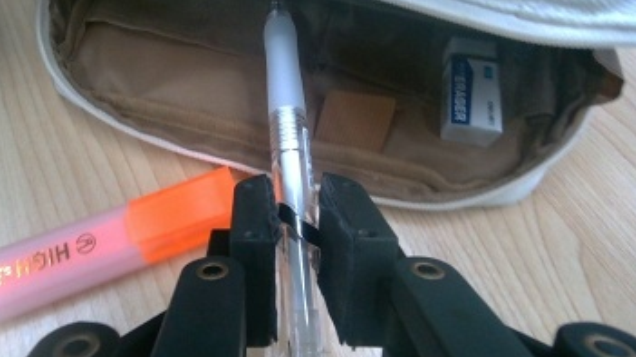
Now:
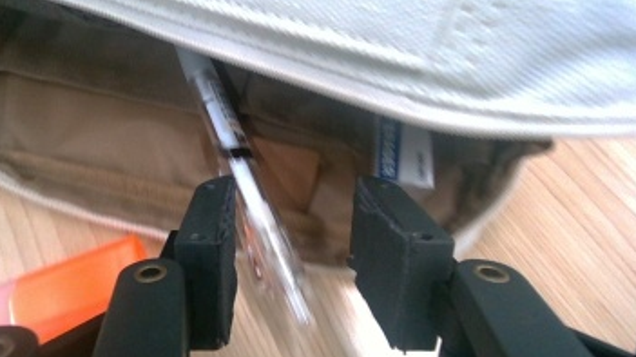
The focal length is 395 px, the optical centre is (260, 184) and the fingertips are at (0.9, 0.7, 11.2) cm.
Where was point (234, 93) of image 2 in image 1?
[311, 45]
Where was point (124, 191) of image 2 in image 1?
[212, 130]
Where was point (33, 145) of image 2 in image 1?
[127, 88]
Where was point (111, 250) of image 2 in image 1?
[199, 183]
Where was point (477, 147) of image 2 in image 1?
[543, 99]
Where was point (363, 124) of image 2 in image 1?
[432, 76]
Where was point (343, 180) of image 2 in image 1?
[414, 127]
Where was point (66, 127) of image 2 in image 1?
[157, 73]
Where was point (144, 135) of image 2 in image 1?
[229, 81]
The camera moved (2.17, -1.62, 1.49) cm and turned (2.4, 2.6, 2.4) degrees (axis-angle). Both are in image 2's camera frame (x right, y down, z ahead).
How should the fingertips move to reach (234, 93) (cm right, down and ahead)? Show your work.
Match in image 1: (311, 45)
Lens distortion: small
Without the rotation = (311, 45) rotated by (-2.4, -2.6, -2.4) degrees = (287, 62)
Disparity in x = 287 - 234 = 53 px
Pixels from centre = 287 - 260 = 27 px
Depth = (focal length · move right - pixels from centre · move ahead) / disparity = (395 · 2.17 - 27 · 1.49) / 53 = (857.15 - 40.23) / 53 = 816.92 / 53 = 15.4 cm
Right of the camera = (x - centre x) · depth / focal length = (234 - 260) · 15.4 / 395 = -1.0 cm
Down from the camera = (y - centre y) · depth / focal length = (93 - 184) · 15.4 / 395 = -3.5 cm
Offset = (right, down, depth) - fingertips = (-1.0, -3.5, 15.4) - (0.9, 0.7, 11.2) = (-1.9, -4.2, 4.2) cm
Between the fingers? no
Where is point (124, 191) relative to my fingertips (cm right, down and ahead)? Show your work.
Match in image 1: (212, 130)
Lens distortion: small
Without the rotation = (212, 130) rotated by (-2.4, -2.6, -2.4) degrees = (192, 149)
Disparity in x = 192 - 124 = 68 px
Pixels from centre = 192 - 260 = -68 px
Depth = (focal length · move right - pixels from centre · move ahead) / disparity = (395 · 2.17 - (-68) · 1.49) / 68 = (857.15 - (-101.32)) / 68 = 958.47 / 68 = 14.1 cm
Right of the camera = (x - centre x) · depth / focal length = (124 - 260) · 14.1 / 395 = -4.9 cm
Down from the camera = (y - centre y) · depth / focal length = (191 - 184) · 14.1 / 395 = 0.2 cm
Offset = (right, down, depth) - fingertips = (-4.9, 0.2, 14.1) - (0.9, 0.7, 11.2) = (-5.8, -0.5, 2.9) cm
Between the fingers? no
